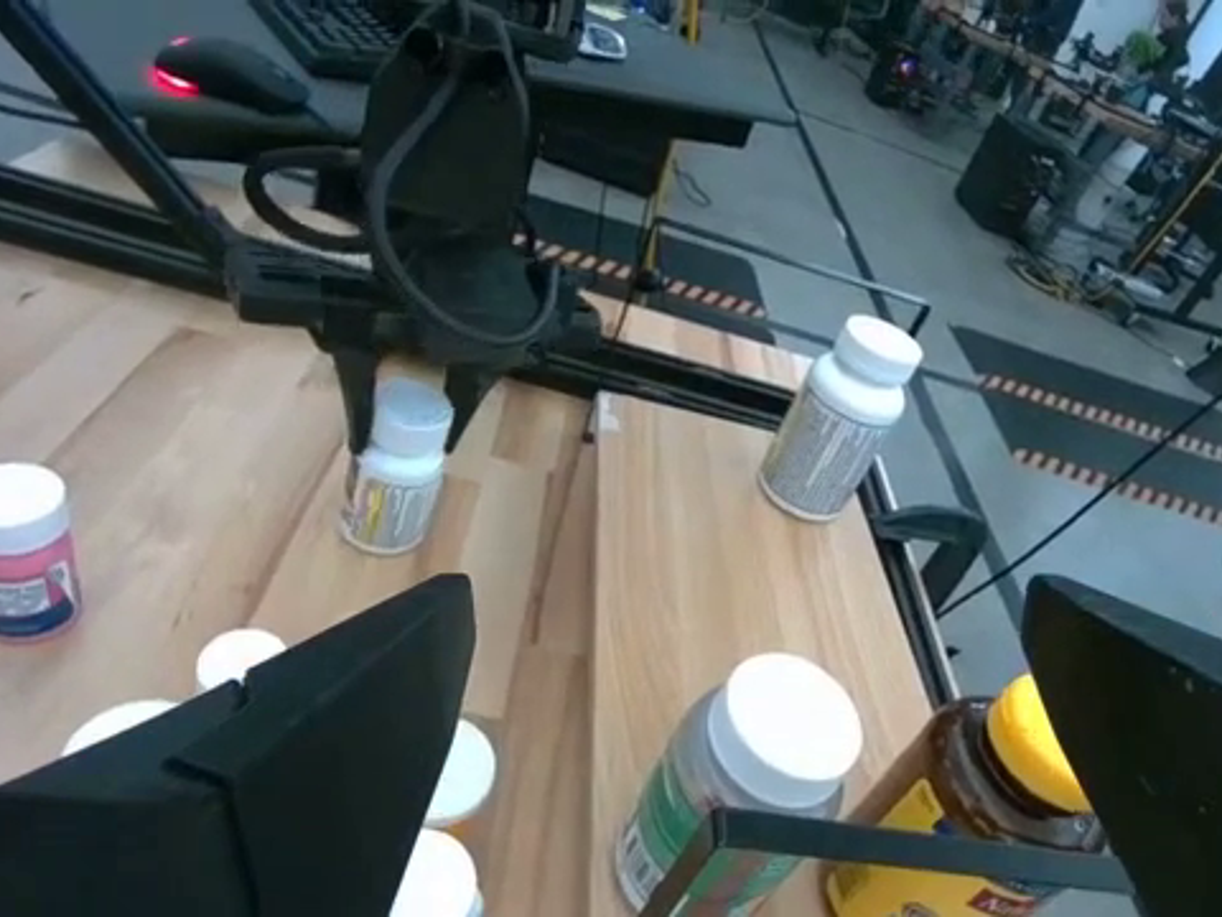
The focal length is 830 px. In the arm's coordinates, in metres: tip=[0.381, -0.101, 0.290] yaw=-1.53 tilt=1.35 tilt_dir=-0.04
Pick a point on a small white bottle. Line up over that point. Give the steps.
Small white bottle: at (395, 472)
Going straight down, the gripper lands: below the image
Error right in the image: about -0.096 m
Error up in the image: about 0.289 m
Image right, in the arm's axes = (cos(yaw), sin(yaw)) = (cos(-1.53), sin(-1.53)) = (0.041, -0.999)
Image up, in the arm's axes = (-sin(yaw), cos(yaw)) = (0.999, 0.041)
Move = error right * image right + error up * image up = -0.096 * (0.041, -0.999) + 0.289 * (0.999, 0.041) = (0.285, 0.108) m
Goal = tip + move = (0.381, -0.101) + (0.285, 0.108) = (0.666, 0.007) m
Distance to move = sqrt(0.285^2 + 0.108^2) = 0.305 m
Lined up before moving (within 0.02 m)? 0.305 >= 0.02, so no
